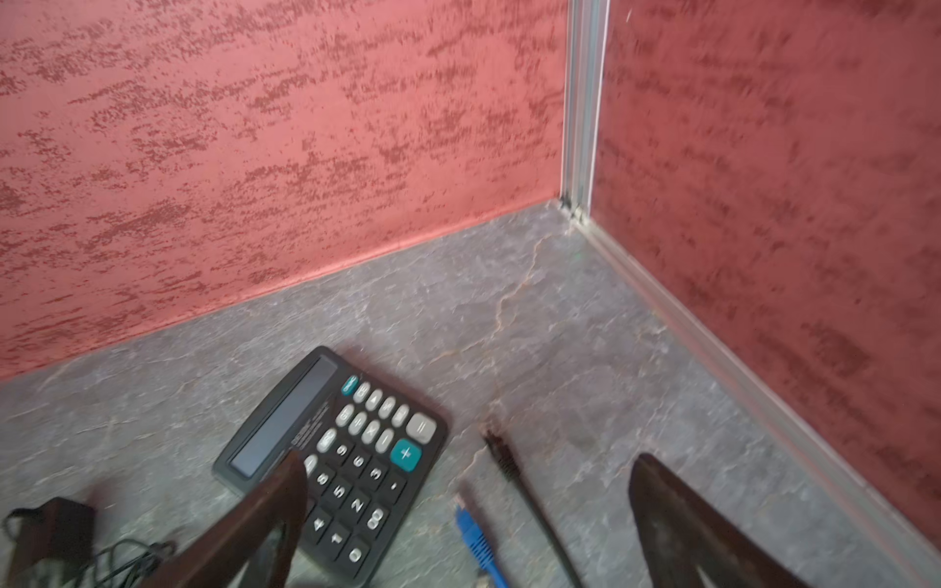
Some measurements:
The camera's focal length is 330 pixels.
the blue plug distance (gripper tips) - 6.4 in.
